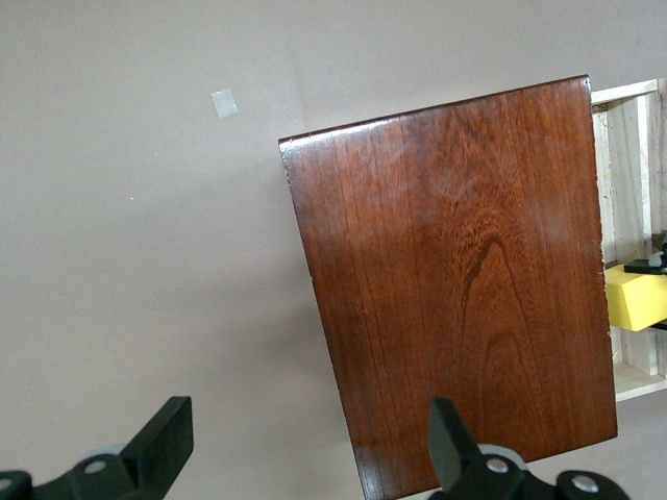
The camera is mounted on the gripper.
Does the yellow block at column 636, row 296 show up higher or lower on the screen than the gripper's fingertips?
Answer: The yellow block at column 636, row 296 is higher in the camera image.
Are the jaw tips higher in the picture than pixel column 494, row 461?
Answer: Yes.
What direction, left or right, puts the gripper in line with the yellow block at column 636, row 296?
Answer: Right, judging by the image.
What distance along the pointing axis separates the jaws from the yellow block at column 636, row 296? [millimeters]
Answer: Close to 227 millimeters.
